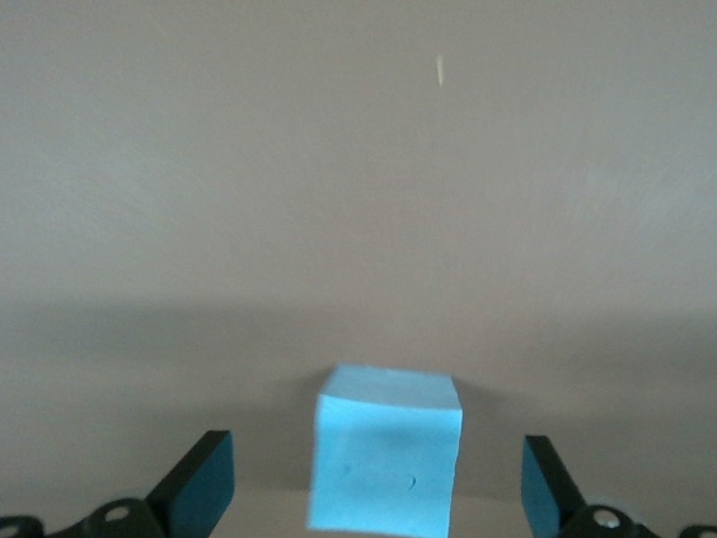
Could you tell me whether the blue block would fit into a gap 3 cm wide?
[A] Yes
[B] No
B
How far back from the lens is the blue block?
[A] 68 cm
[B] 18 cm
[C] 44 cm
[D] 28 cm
B
